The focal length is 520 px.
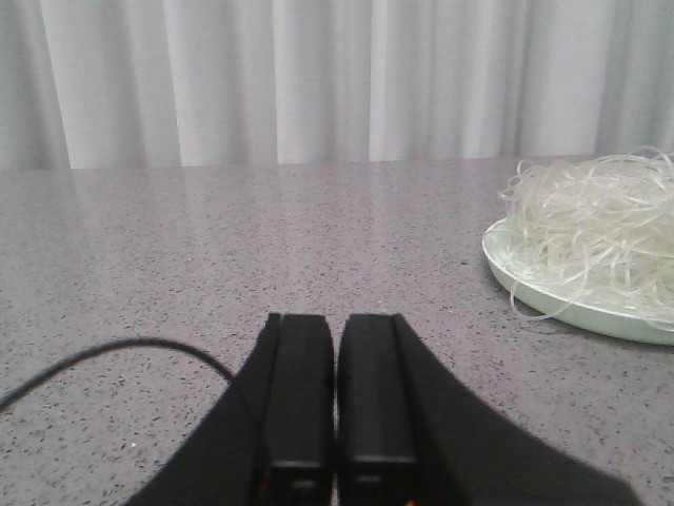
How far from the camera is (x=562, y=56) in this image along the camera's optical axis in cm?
67.6

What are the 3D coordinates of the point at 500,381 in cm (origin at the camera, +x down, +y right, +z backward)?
(7.5, 8.1, -25.8)

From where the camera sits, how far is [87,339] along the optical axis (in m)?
0.305

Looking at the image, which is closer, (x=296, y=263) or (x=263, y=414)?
(x=263, y=414)

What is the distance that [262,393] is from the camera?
0.085 m

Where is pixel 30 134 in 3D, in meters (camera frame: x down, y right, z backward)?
(-0.132, -0.426, -0.721)

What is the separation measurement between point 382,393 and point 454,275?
290 mm

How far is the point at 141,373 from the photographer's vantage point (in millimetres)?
272

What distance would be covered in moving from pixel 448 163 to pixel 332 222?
263 mm

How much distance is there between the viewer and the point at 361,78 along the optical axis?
68.8 centimetres

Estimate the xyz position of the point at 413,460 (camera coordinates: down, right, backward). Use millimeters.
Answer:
(33, 11, -76)

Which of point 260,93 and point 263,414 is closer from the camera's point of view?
point 263,414

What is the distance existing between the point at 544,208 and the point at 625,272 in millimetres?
66

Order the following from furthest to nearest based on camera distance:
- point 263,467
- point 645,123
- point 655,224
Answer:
point 645,123 → point 655,224 → point 263,467

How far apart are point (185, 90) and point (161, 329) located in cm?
45.1

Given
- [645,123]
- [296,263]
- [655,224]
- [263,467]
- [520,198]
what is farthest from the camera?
[645,123]

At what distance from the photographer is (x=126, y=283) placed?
37.5 cm

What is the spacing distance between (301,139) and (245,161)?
0.091m

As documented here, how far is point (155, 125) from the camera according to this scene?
72.0 centimetres

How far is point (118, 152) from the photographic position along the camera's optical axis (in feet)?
2.396

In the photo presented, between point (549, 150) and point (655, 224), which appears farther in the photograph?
point (549, 150)

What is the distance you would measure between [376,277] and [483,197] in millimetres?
221

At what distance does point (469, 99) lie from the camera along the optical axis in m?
0.692
